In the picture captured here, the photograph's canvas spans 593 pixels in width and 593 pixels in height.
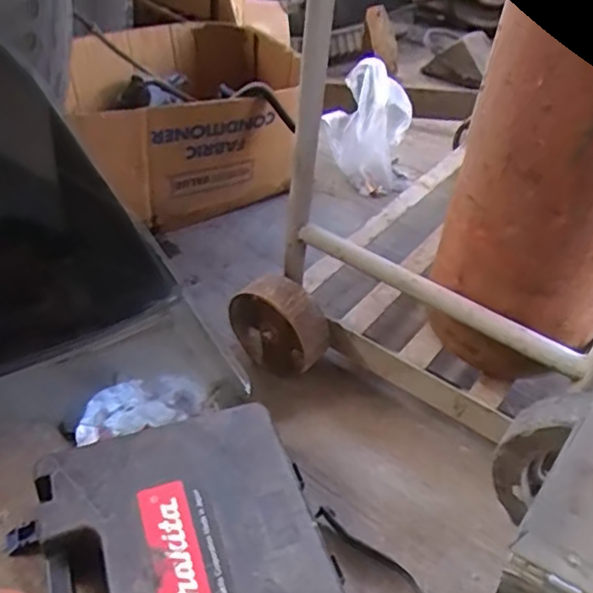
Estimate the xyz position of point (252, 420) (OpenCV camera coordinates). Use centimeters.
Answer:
(-5.0, 14.3, 71.0)

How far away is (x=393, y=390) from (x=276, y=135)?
46.0cm

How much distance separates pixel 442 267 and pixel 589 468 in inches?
11.62

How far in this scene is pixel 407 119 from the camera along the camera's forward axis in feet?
3.745

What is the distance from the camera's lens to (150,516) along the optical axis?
611 millimetres

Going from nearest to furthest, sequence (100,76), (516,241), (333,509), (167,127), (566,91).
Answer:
(566,91), (516,241), (333,509), (167,127), (100,76)

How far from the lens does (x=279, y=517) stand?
2.050ft

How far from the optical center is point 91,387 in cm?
77.2

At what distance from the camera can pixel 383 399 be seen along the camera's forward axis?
32.77 inches

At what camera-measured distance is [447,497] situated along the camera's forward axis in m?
0.751

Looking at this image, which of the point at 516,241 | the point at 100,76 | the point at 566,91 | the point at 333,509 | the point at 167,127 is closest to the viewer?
the point at 566,91

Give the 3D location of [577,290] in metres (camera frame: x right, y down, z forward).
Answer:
(0.291, -0.007, 0.639)

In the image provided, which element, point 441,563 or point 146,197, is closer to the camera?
point 441,563

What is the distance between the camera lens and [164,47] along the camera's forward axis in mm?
1145

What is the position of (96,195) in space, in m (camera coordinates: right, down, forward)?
(-0.416, -0.211, 1.284)

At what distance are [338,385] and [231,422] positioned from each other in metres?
0.189

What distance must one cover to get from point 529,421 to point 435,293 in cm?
16.8

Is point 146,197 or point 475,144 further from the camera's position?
point 146,197

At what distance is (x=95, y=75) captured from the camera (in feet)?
3.743

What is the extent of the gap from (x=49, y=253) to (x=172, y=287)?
2.079 ft

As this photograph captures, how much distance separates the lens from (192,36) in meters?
1.136

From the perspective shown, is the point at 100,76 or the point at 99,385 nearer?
the point at 99,385

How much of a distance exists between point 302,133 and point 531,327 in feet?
1.067
